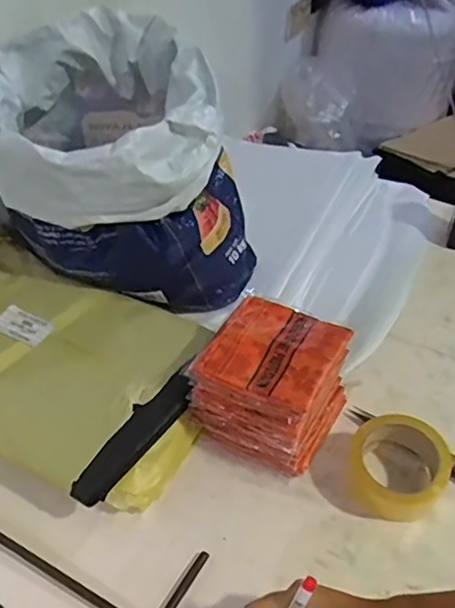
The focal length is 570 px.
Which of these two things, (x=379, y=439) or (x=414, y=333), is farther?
(x=414, y=333)

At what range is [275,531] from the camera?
565mm

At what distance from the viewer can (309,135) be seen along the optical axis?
1549 millimetres

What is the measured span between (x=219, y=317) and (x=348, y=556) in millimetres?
356

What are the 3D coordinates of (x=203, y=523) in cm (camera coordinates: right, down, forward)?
(-2.5, 23.0, 57.6)

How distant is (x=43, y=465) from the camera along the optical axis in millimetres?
577

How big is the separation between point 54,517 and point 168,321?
27.4 centimetres

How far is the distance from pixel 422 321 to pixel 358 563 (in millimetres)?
383

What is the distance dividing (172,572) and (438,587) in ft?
0.867

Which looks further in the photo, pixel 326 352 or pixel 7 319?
pixel 7 319

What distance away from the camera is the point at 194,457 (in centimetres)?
63.8

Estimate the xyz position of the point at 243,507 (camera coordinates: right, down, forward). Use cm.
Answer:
(1.7, 21.8, 59.2)

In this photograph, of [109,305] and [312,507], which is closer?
[312,507]

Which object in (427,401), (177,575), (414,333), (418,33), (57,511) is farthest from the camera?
(418,33)

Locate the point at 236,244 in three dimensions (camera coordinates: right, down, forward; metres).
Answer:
(0.013, -0.076, 0.785)

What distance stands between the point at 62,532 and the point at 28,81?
1.820ft

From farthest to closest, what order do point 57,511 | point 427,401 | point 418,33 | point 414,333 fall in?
point 418,33
point 414,333
point 427,401
point 57,511

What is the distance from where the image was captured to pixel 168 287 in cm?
75.2

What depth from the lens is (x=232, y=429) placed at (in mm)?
616

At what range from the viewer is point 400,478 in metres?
0.614

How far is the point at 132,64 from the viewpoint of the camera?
30.45 inches

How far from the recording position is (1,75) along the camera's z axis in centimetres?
73.3

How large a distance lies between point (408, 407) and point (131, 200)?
0.401m
